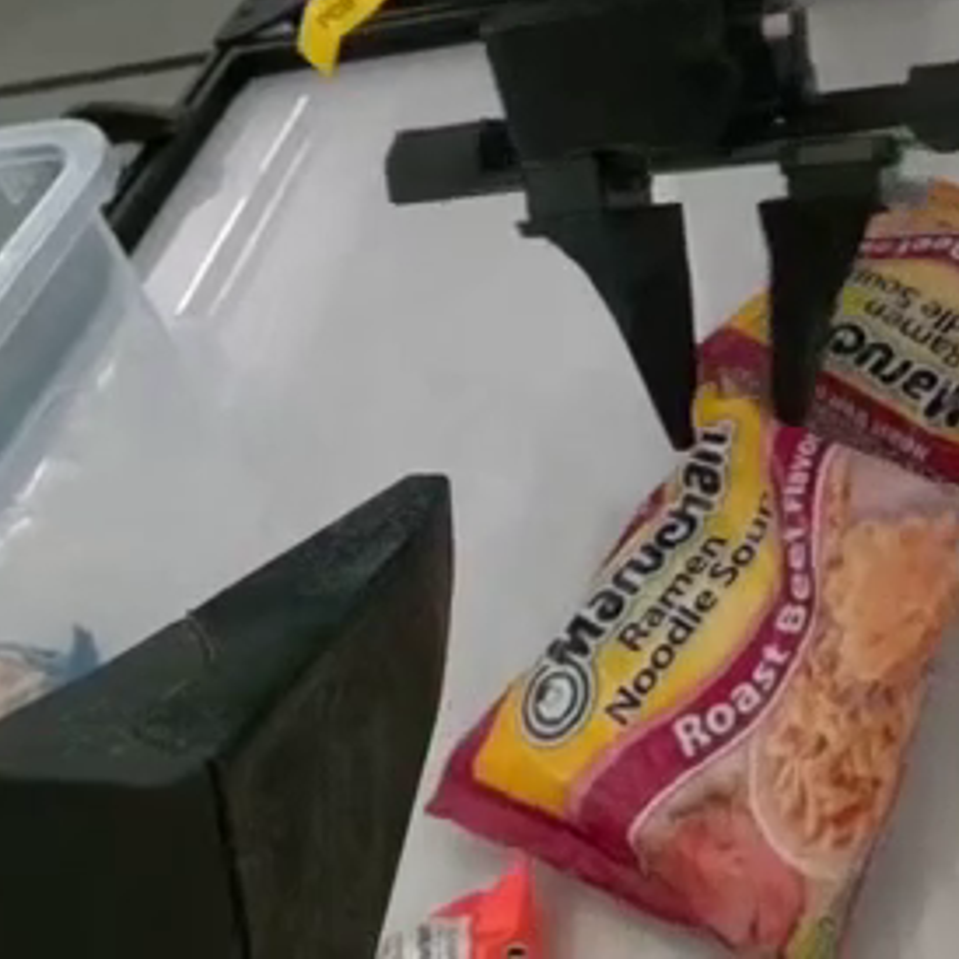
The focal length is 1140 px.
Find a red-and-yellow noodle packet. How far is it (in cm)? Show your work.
Location: (684, 761)
Edges: (624, 895), (827, 442)
Apparent span = sqrt((827 - 624)^2 + (895 - 442)^2) = 496 px
Real span: about 11.5 cm
Distance = focal length * real span / apparent span = 1140 * 11.5 / 496 = 26.4 cm
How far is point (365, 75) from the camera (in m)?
0.638
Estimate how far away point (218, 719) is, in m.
0.062
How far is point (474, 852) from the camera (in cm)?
29.7
